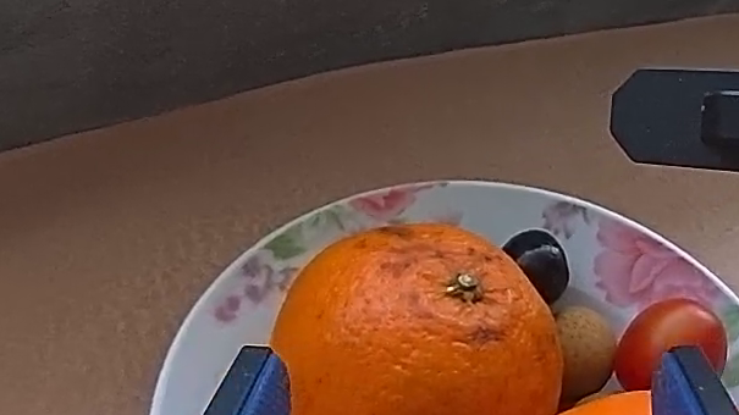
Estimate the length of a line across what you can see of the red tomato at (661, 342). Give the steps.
Actual span ≈ 3.2 cm
Endpoints: (616, 353), (724, 329)
Apparent span = √((724 − 616)² + (353 − 329)²) = 111 px
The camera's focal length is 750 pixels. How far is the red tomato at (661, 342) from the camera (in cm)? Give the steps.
Distance = focal length × actual span ÷ apparent span = 750 × 3.2 ÷ 111 = 21.6 cm
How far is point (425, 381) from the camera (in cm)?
16.1
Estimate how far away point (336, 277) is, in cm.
17.6
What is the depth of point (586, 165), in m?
0.301
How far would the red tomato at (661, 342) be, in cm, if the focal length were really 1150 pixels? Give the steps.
Distance = focal length × actual span ÷ apparent span = 1150 × 3.2 ÷ 111 = 33.2 cm
